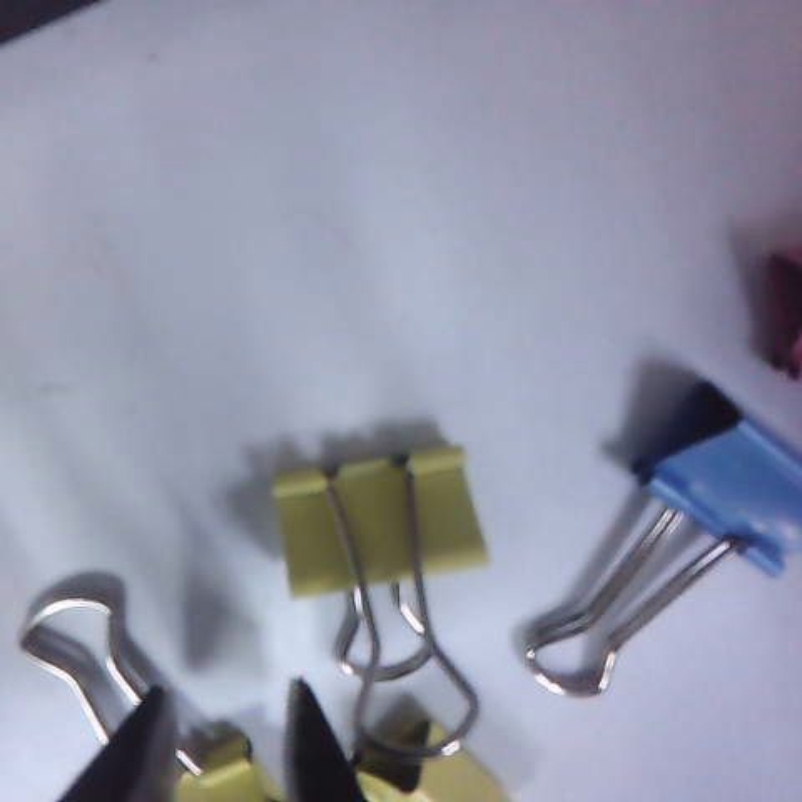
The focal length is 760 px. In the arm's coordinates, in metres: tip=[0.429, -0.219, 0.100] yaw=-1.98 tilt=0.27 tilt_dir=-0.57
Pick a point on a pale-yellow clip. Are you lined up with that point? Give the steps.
Pale-yellow clip: at (221, 772)
Spot straight below the gripper: (238, 653)
Error right in the picture ~ -0.002 m
Error up in the picture ~ -0.018 m
Picture right, in the arm's axes = (cos(yaw), sin(yaw)) = (cos(-1.98), sin(-1.98)) = (-0.398, -0.917)
Picture up, in the arm's axes = (-sin(yaw), cos(yaw)) = (0.917, -0.398)
Move = error right * picture right + error up * picture up = -0.002 * (-0.398, -0.917) + (-0.018) * (0.917, -0.398) = (-0.016, 0.009) m
Target = tip + move = (0.429, -0.219) + (-0.016, 0.009) = (0.413, -0.210) m
Distance to move = sqrt((-0.016)**2 + 0.009**2) = 0.018 m
Lined up (within 0.02 m)? 0.018 < 0.02, so yes
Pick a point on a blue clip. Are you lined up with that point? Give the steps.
Blue clip: at (746, 495)
Spot straight below the gripper: (238, 653)
Error right in the picture ~ 0.065 m
Error up in the picture ~ 0.027 m
Picture right, in the arm's axes = (cos(yaw), sin(yaw)) = (cos(-1.98), sin(-1.98)) = (-0.398, -0.917)
Picture up, in the arm's axes = (-sin(yaw), cos(yaw)) = (0.917, -0.398)
Move = error right * picture right + error up * picture up = 0.065 * (-0.398, -0.917) + 0.027 * (0.917, -0.398) = (-0.001, -0.070) m
Target = tip + move = (0.429, -0.219) + (-0.001, -0.070) = (0.428, -0.289) m
Distance to move = sqrt((-0.001)**2 + (-0.070)**2) = 0.070 m
Lined up (within 0.02 m)? 0.070 >= 0.02, so no
